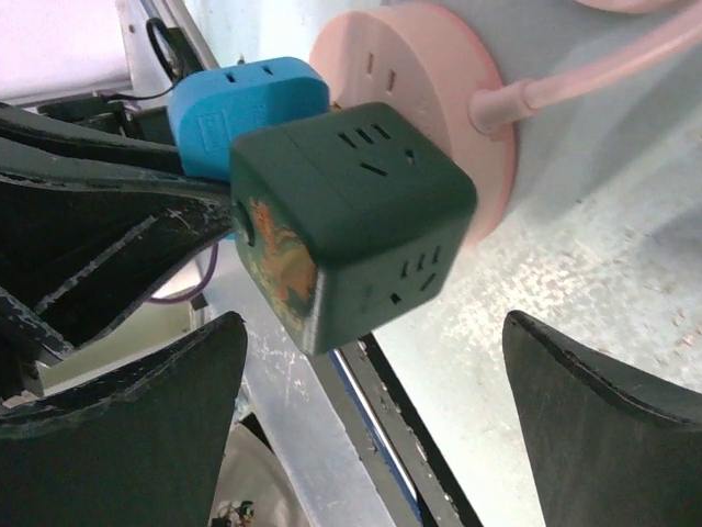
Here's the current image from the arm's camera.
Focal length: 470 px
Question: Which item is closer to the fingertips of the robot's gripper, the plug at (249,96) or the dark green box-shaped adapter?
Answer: dark green box-shaped adapter

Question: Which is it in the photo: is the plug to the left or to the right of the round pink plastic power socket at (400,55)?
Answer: left

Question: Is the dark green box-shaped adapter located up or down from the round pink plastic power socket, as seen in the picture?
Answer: down

